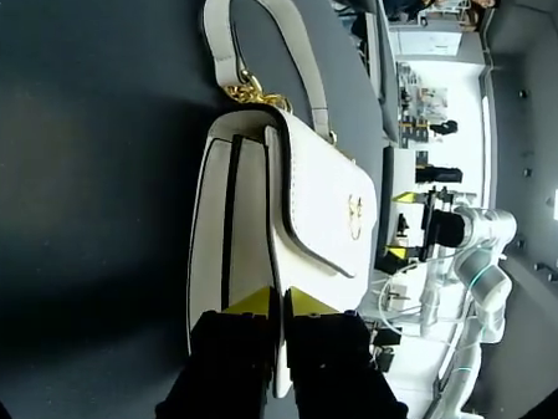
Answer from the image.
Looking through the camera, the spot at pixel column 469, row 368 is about 56 centimeters away.
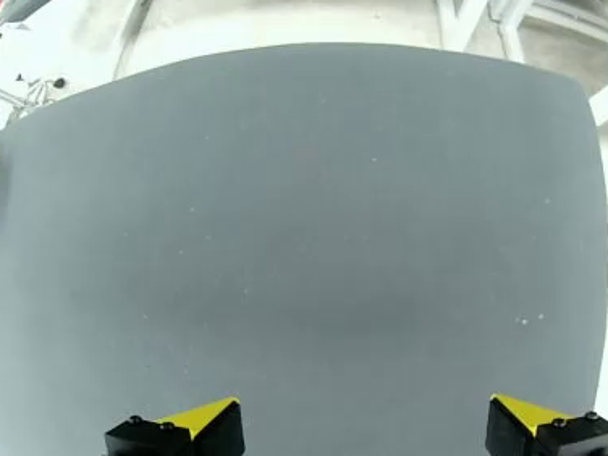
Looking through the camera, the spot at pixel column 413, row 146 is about 33 centimeters away.
